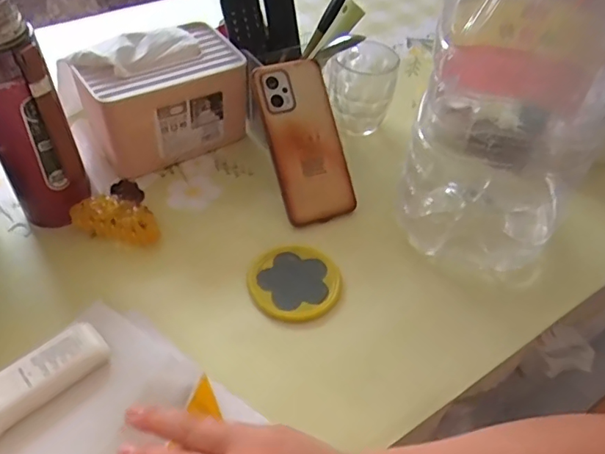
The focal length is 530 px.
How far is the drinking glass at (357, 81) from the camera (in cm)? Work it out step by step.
Opposite edges: (364, 39), (364, 135)
True size across the line of sight ~ 11.6 cm
Size in the image = 135 - 39 = 96 px
Distance = focal length * true size / size in the image = 530 * 11.6 / 96 = 64.0 cm
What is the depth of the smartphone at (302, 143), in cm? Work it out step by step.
Opposite edges: (279, 63), (325, 221)
True size across the line of sight ~ 17.1 cm
Size in the image = sqrt((325 - 279)**2 + (221 - 63)**2) = 165 px
Distance = focal length * true size / size in the image = 530 * 17.1 / 165 = 54.9 cm
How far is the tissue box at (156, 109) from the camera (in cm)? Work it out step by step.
Opposite edges: (83, 113), (245, 58)
True size across the line of sight ~ 19.3 cm
Size in the image = sqrt((245 - 83)**2 + (113 - 58)**2) = 171 px
Distance = focal length * true size / size in the image = 530 * 19.3 / 171 = 59.8 cm
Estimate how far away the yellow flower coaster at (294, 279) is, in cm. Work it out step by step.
Opposite edges: (246, 284), (342, 284)
True size across the line of sight ~ 8.9 cm
Size in the image = 342 - 246 = 96 px
Distance = focal length * true size / size in the image = 530 * 8.9 / 96 = 49.1 cm
